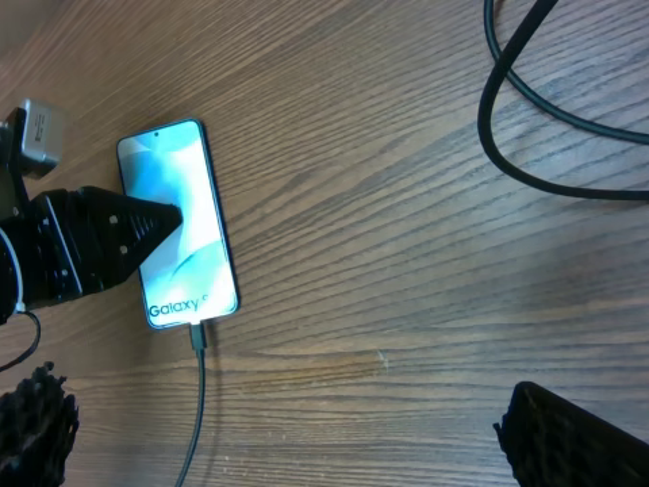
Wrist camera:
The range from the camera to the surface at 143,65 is 37.9cm.
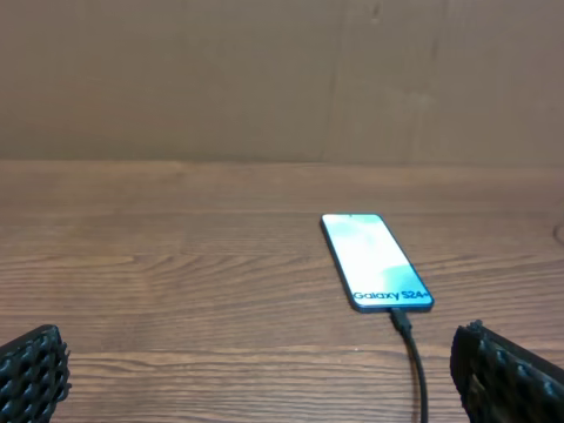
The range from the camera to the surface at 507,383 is 7.5cm.
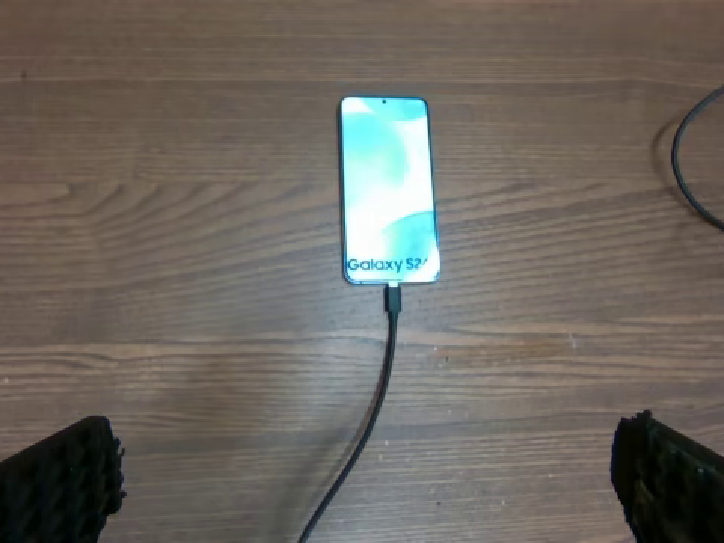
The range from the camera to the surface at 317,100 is 41.3cm.
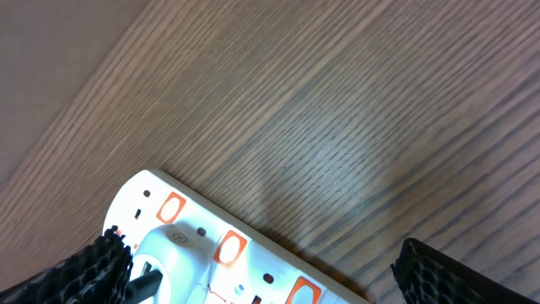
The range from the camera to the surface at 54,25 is 22.4cm.
